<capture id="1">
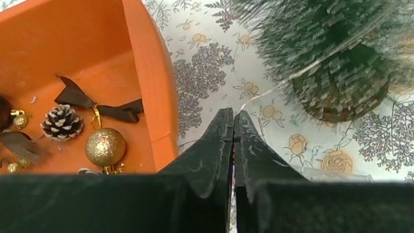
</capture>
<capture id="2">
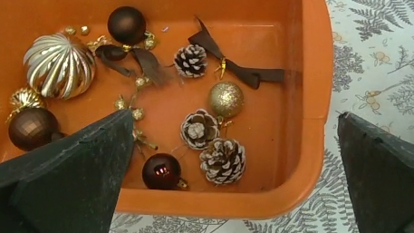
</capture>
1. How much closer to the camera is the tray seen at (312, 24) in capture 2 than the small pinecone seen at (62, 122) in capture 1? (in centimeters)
5.0 cm.
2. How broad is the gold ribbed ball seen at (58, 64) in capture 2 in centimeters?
7.5 cm.
